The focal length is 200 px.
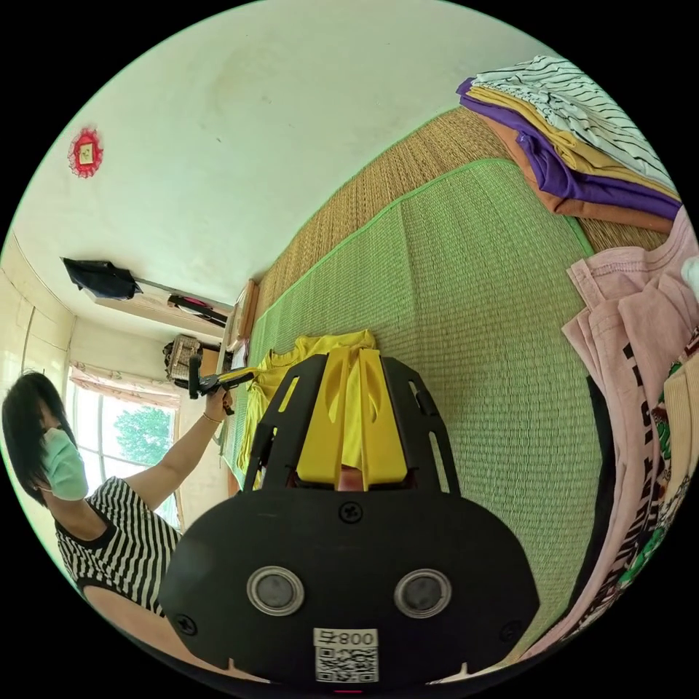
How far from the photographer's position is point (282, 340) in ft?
1.869

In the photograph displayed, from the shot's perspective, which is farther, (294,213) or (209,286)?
(209,286)

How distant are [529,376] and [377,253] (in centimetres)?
29.0

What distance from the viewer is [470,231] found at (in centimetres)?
19.9

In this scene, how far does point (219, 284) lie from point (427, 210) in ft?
3.988

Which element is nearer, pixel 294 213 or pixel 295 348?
pixel 295 348

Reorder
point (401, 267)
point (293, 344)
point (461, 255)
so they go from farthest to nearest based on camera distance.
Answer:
point (293, 344), point (401, 267), point (461, 255)

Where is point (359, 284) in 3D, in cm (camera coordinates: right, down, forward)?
(1.1, -12.7, 34.9)

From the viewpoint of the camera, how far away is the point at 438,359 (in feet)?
0.688

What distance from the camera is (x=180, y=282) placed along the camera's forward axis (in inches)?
38.05

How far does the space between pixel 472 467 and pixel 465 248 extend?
0.782 feet

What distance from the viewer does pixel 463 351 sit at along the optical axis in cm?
19.0

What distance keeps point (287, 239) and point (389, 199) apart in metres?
0.558

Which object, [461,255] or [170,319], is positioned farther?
[170,319]

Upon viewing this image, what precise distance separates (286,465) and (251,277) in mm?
1156

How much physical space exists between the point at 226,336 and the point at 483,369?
1.349 m

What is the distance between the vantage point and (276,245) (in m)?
0.758

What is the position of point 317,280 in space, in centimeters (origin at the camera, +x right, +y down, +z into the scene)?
(-8.8, -18.4, 47.5)

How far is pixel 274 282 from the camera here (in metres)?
0.776

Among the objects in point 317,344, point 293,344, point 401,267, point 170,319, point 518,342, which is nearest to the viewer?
point 518,342

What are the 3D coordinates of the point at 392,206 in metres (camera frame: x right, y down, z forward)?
(0.071, -0.271, 0.309)

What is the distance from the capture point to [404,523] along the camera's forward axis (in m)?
0.042

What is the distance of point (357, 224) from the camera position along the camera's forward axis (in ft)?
1.299
